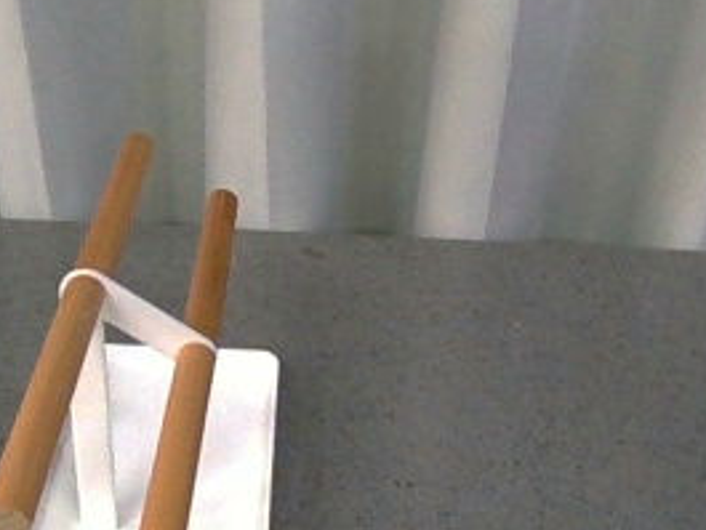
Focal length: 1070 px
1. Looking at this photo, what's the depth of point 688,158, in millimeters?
687 millimeters
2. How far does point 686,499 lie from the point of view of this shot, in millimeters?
512 millimeters
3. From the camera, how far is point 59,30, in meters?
0.629 meters
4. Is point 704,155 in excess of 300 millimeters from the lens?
Yes
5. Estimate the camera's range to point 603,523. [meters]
0.493 meters
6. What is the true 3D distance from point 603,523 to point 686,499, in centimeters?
4.8 centimeters
